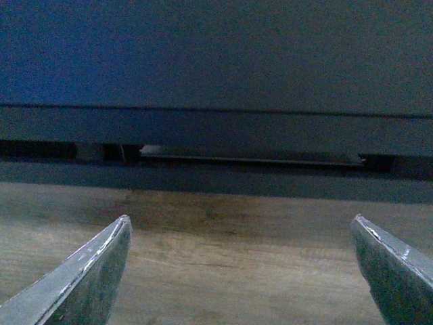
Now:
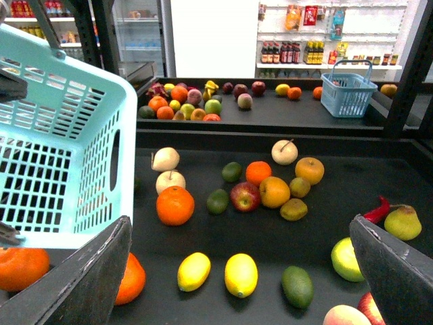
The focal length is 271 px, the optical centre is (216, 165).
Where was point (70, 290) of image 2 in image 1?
on the gripper
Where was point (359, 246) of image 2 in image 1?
on the gripper
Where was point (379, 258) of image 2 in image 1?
on the gripper
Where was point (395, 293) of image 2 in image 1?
on the gripper
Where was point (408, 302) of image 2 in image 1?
on the gripper
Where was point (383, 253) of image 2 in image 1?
on the gripper
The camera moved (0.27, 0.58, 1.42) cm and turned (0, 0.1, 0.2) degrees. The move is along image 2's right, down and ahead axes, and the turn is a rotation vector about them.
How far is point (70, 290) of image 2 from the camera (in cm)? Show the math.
Match in image 1: it moves with the camera, so can't triangulate
Estimated depth ≈ 6.6 cm
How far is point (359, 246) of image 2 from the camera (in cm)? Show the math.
Match in image 1: it moves with the camera, so can't triangulate
Estimated depth ≈ 9.6 cm
